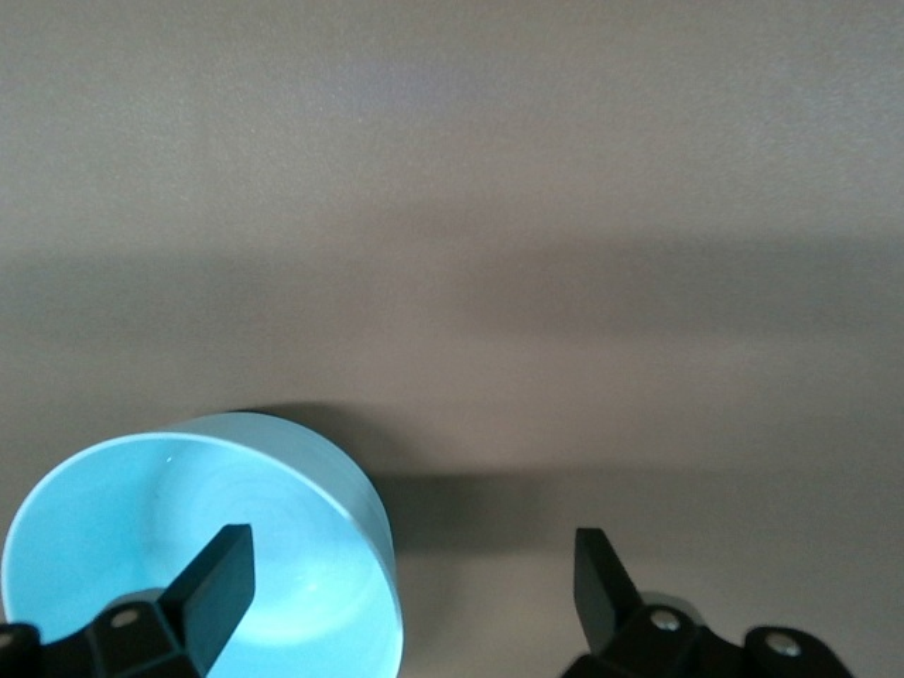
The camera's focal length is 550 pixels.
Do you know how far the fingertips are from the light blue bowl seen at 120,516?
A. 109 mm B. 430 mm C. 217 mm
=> A
